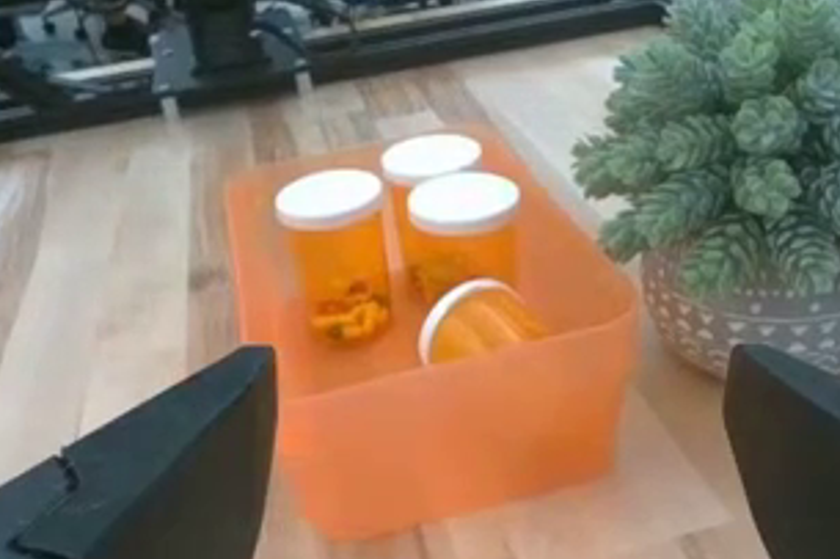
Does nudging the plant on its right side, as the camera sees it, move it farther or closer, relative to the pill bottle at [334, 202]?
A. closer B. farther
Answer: A
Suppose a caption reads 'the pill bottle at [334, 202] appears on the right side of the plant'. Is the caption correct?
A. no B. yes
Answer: A
